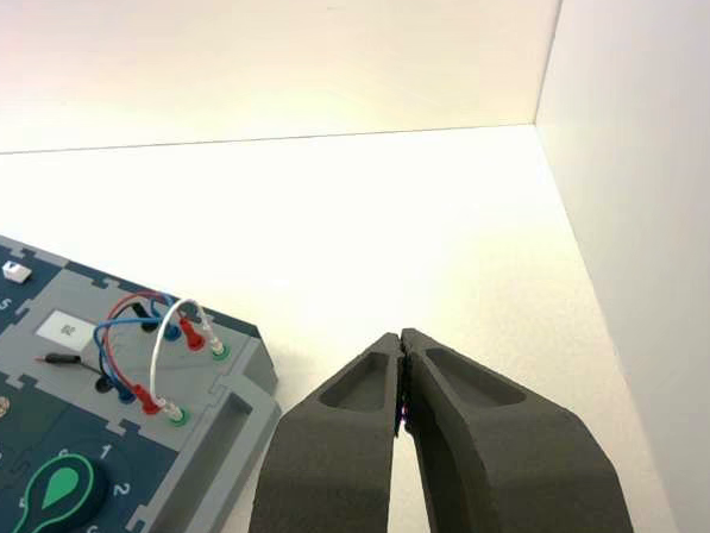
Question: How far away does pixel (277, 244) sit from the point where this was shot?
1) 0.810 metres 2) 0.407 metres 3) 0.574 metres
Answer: 3

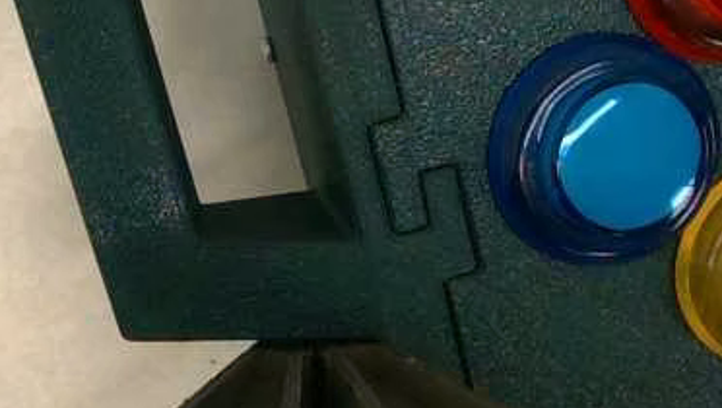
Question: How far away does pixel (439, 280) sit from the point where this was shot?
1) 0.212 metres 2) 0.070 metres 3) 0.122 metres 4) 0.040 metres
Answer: 3

